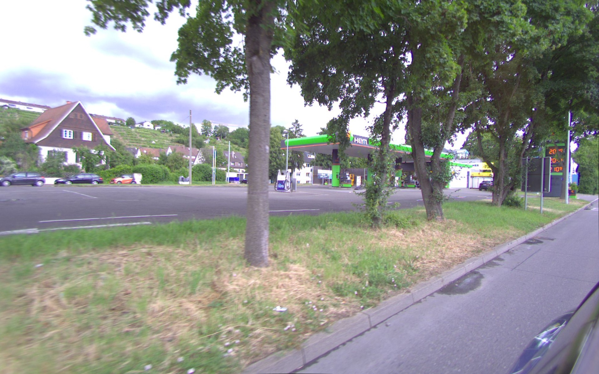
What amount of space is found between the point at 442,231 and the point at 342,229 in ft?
9.68

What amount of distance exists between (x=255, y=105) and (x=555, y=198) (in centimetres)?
3089

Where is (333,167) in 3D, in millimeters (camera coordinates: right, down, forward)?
(4506, -1854, 36437)

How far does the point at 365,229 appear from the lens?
7.25 meters

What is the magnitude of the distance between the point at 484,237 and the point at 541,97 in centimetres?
970

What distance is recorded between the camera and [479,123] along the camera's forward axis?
581 inches

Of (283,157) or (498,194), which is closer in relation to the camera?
(498,194)

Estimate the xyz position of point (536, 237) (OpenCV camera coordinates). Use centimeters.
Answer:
(703, 151, 905)

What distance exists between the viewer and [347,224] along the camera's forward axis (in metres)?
7.31

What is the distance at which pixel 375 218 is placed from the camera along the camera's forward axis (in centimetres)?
748

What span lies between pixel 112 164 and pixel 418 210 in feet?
143

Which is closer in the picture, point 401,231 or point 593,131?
point 401,231

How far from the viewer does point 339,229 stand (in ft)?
21.7

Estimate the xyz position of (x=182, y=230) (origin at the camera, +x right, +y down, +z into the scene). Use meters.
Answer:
(-1.95, 0.78, 5.32)

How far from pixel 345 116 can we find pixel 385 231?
305 centimetres

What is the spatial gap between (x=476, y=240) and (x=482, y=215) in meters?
4.39

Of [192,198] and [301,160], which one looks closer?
[192,198]

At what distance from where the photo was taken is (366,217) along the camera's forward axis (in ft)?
24.7

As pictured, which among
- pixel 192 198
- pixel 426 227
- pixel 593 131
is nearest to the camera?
pixel 426 227

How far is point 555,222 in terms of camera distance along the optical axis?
1227 centimetres

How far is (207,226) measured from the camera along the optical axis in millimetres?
5694

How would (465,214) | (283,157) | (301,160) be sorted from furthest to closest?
(301,160) → (283,157) → (465,214)

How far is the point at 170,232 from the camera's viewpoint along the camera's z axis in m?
5.15
